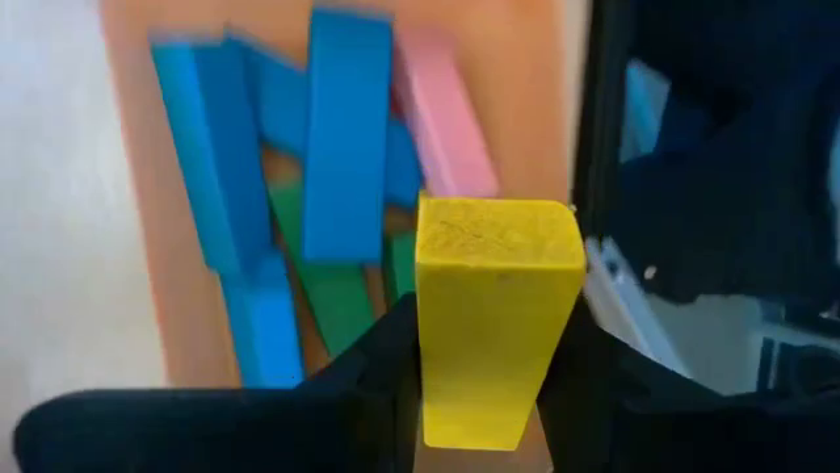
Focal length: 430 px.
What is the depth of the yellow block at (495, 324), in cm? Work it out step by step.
Real span ≈ 2.5 cm
Opposite edges: (417, 321), (564, 327)
Span in the image = √((564 - 417)² + (327 - 321)²) = 147 px
Distance = focal length · real span / span in the image = 430 · 2.5 / 147 = 7.3 cm
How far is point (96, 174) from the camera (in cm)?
14.9
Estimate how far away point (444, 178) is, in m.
0.157
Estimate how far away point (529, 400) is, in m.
0.092
